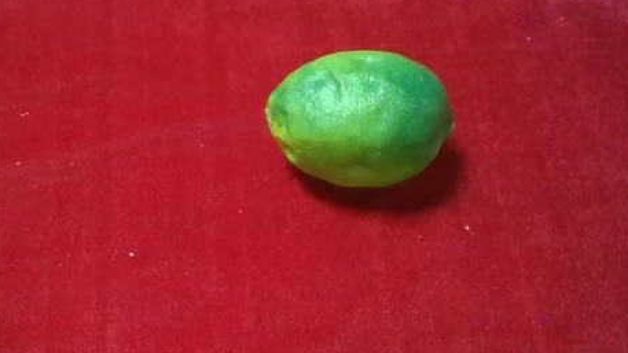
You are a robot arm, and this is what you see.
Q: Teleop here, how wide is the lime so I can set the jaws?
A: 0.083 meters
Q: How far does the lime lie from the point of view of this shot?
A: 0.357 meters
